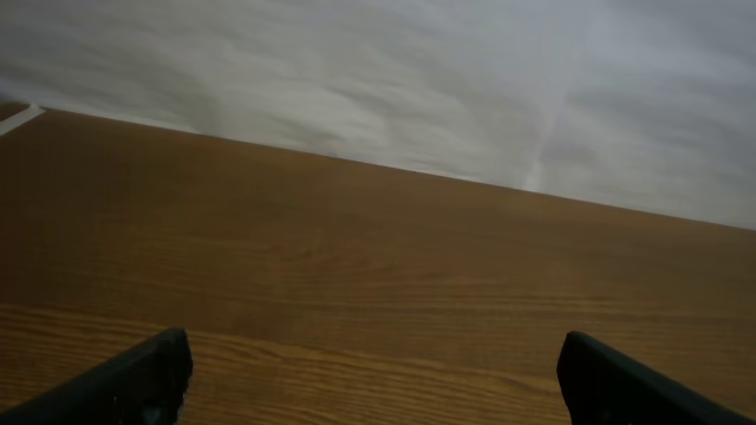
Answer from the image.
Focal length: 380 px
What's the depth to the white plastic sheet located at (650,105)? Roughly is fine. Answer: approximately 0.58 m
